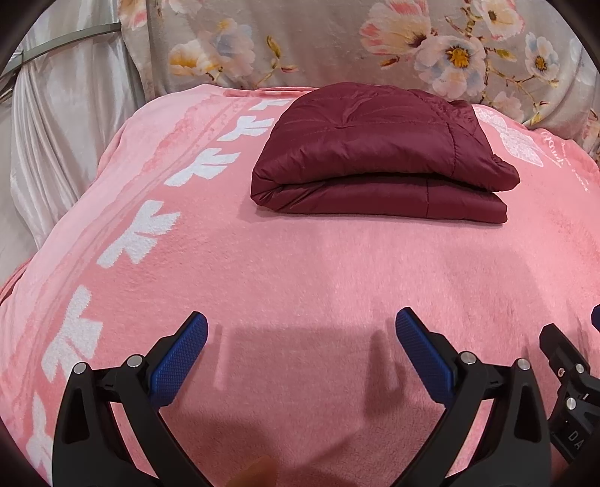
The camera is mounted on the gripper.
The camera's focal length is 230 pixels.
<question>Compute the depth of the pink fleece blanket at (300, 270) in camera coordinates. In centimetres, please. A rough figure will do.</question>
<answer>16 cm.</answer>
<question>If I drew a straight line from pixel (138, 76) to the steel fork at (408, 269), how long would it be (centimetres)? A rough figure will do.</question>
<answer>I don't see a steel fork.</answer>
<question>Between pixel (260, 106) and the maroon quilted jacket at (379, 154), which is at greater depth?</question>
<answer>It's pixel (260, 106).</answer>
